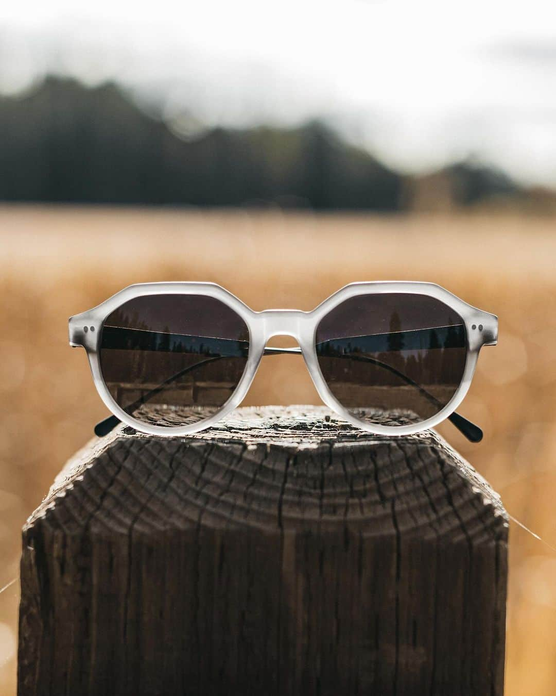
open gripper how much for the dark tinted lens near (393, 355)? 0.050 metres
Tell me how far it is between the dark tinted lens near (393, 355) and the sunglasses near (337, 344). 0.019 metres
What length does the frosted gray frame near (292, 329) have? 0.143 metres
